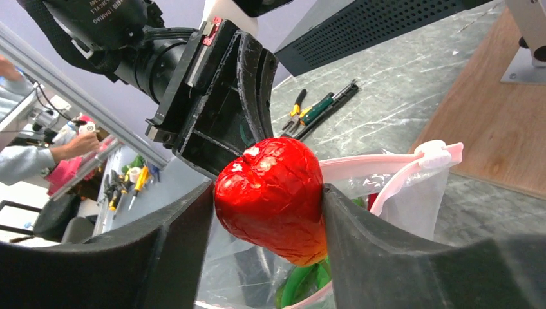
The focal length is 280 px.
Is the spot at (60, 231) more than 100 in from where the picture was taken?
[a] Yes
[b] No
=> b
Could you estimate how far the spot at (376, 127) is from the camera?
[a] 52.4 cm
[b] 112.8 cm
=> a
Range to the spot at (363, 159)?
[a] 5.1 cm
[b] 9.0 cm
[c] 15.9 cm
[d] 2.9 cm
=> c
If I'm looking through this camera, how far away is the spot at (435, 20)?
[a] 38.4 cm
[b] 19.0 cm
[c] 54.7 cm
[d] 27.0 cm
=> b
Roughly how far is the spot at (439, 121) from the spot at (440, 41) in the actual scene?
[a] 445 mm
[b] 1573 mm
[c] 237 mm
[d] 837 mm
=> c
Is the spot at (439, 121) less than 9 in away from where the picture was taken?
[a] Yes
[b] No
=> b
